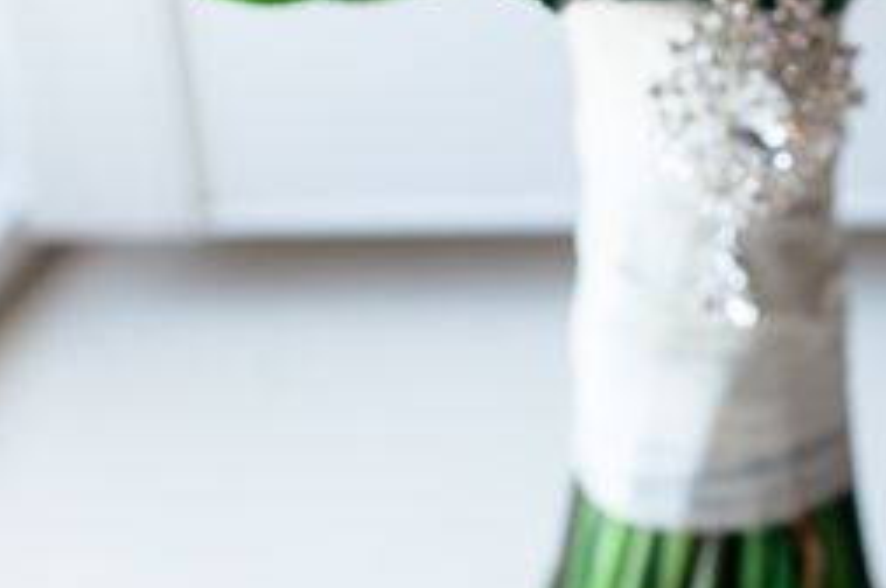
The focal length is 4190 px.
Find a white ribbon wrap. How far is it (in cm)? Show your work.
Position in the image: (667, 344)
Opposite edges: (604, 1), (751, 526)
Apparent span = √((751 - 604)² + (526 - 1)²) = 545 px
Actual span ≈ 10.6 cm
Distance from the camera = focal length · actual span / apparent span = 4190 · 10.6 / 545 = 81.5 cm
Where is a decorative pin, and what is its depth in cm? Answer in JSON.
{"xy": [751, 120], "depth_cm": 78.4}
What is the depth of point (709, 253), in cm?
80.1
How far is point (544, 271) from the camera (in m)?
1.04
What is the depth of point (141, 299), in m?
1.02
